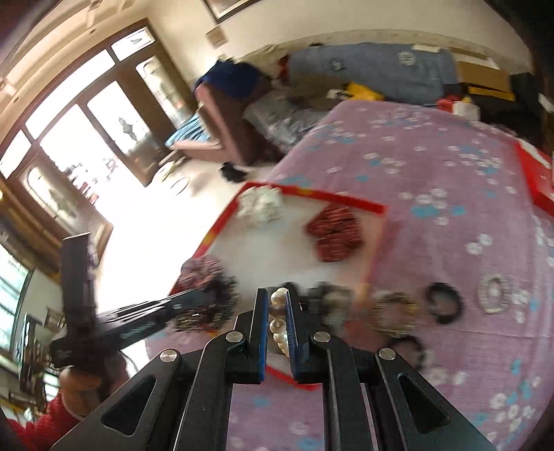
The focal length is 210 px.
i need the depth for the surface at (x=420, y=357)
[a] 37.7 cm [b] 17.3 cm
[b]
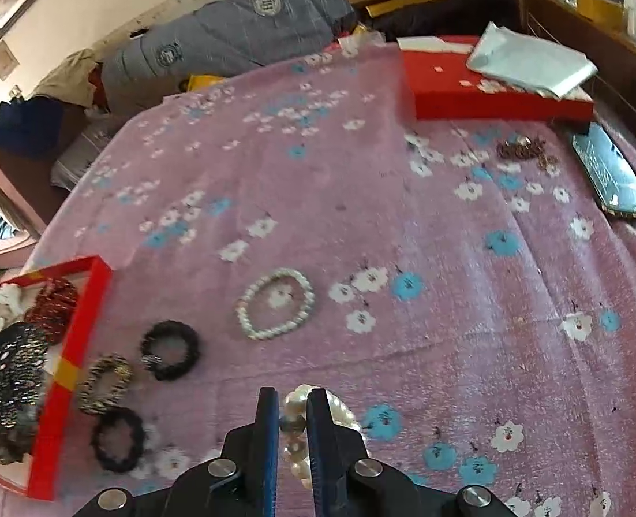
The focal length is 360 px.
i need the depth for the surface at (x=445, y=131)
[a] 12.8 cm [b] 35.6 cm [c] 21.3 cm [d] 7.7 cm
[b]
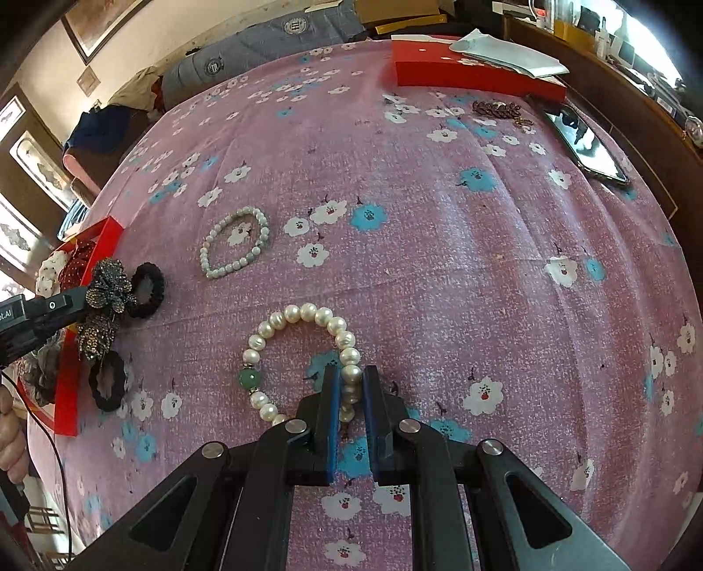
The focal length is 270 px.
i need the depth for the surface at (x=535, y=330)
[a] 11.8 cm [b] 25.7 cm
[a]
